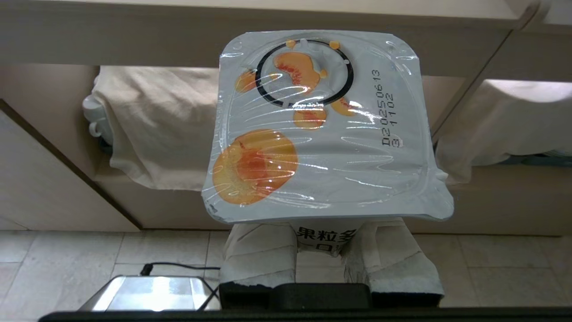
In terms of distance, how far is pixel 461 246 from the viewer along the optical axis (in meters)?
1.148

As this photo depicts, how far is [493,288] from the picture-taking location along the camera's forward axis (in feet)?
3.546

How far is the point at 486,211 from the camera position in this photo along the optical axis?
3.105ft

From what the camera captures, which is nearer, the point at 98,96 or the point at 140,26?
the point at 140,26

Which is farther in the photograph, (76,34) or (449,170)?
(449,170)

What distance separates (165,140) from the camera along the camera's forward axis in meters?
0.758

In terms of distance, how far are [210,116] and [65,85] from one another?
1.084ft

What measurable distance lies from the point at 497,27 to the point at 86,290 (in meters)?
1.331

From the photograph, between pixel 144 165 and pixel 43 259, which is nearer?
pixel 144 165

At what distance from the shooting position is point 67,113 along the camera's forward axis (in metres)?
0.671

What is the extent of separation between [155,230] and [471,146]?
3.636ft

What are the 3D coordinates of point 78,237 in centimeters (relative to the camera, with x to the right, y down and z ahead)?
(-79.5, 28.8, 110.3)

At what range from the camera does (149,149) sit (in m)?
0.768

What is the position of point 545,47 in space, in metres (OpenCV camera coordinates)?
(0.376, -0.166, 0.416)

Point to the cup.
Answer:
(324, 129)

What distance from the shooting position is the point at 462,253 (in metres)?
1.137

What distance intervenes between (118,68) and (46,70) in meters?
0.147

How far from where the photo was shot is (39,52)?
429mm
